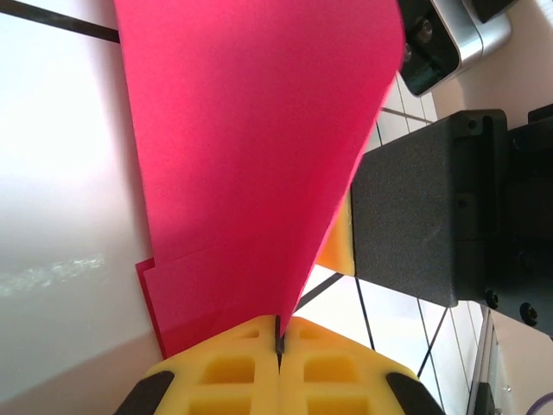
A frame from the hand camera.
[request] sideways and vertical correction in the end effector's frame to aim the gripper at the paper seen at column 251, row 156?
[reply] 1 centimetre to the left, 4 centimetres up.
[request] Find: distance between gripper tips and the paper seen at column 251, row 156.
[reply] Approximately 6 centimetres.
